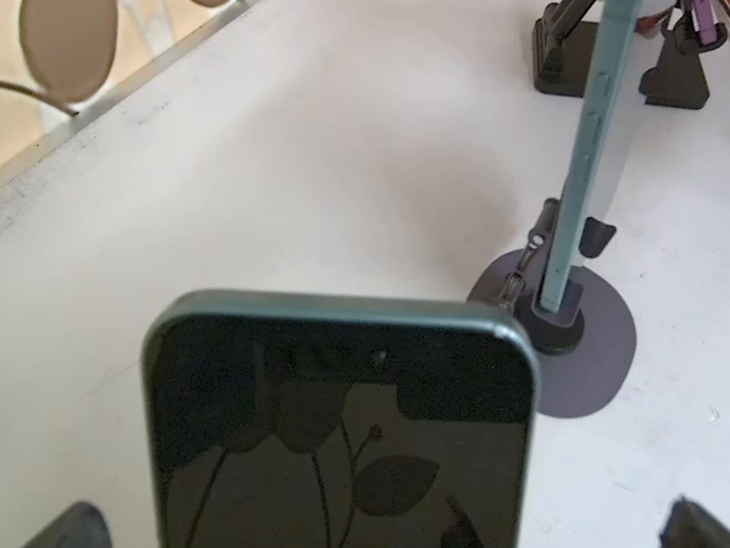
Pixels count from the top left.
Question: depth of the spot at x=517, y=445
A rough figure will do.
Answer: 104 mm, roughly.

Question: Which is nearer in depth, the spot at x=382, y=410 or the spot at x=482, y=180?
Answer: Going with the spot at x=382, y=410.

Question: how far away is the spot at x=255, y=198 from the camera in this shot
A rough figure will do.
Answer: I'd estimate 328 mm.

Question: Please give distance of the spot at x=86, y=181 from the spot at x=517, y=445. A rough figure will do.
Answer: Around 313 mm.

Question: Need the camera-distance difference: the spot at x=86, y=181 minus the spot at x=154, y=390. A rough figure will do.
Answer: I'd say 231 mm.

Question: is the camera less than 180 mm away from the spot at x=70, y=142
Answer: no

